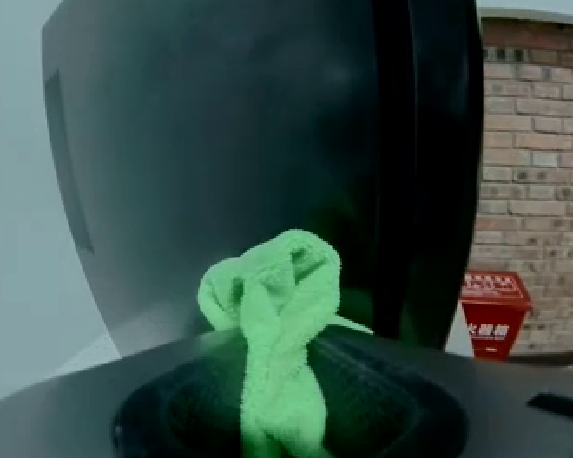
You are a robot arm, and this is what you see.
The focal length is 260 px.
Question: Is it pixel x=39, y=143 or pixel x=377, y=372 that's closer to the camera?
Answer: Pixel x=377, y=372.

Question: depth of pixel x=139, y=189
Answer: Roughly 16.0 centimeters.

Question: I'm trying to figure out if pixel x=257, y=427 or pixel x=221, y=87 is closer to the camera. Which?
Answer: Pixel x=257, y=427.

